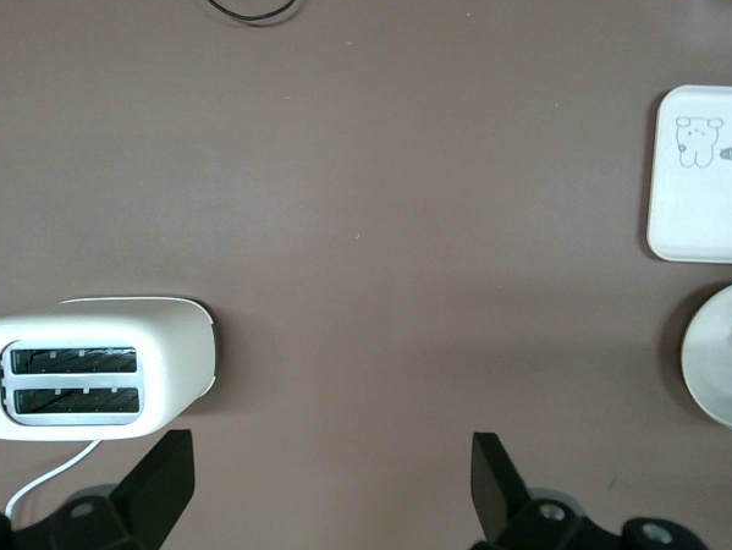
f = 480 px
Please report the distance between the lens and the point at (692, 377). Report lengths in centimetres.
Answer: 62.1
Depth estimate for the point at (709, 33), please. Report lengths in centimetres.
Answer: 60.6
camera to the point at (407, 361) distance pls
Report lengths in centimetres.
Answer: 63.2
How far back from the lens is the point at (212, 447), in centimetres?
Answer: 64.0
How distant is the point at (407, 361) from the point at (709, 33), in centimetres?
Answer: 56.9
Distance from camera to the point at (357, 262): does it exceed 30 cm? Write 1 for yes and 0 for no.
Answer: 1
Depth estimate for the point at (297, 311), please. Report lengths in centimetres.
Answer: 62.8
